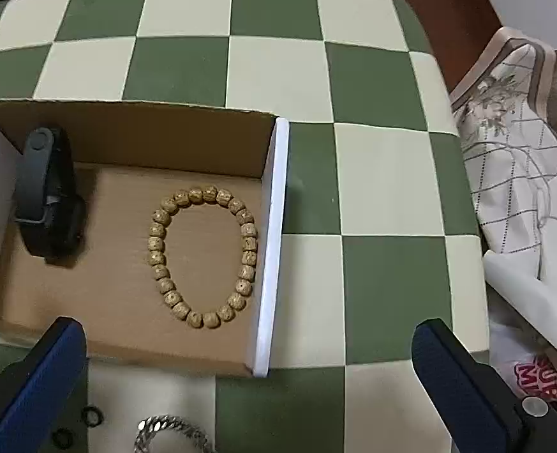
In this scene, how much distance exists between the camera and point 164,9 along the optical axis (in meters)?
0.285

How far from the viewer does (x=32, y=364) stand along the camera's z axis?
0.075 meters

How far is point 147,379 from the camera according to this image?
206 mm

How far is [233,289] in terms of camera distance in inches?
8.86

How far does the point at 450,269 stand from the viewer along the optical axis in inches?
9.75

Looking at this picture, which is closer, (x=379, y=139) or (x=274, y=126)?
(x=274, y=126)

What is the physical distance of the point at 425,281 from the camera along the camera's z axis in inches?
9.56

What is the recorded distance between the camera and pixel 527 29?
2.536 ft

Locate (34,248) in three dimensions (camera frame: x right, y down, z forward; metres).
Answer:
(-0.139, 0.014, 0.195)

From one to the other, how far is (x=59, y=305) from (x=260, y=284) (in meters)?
0.132

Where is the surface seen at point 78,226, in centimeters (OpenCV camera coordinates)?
(-12.1, 0.1, 21.8)

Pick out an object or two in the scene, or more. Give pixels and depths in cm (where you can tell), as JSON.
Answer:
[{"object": "black smart band", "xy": [47, 193]}, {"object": "open cardboard box", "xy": [274, 248], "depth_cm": 16.4}, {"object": "wooden bead bracelet", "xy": [203, 264]}, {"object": "green-and-white checkered table", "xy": [181, 62], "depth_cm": 27.0}]

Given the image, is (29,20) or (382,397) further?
(29,20)

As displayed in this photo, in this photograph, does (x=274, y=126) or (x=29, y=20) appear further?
(x=29, y=20)

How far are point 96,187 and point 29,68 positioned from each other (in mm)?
136

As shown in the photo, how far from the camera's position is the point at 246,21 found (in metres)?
0.290

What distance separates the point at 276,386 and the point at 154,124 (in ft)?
0.525

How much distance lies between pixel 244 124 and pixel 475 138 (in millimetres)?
525
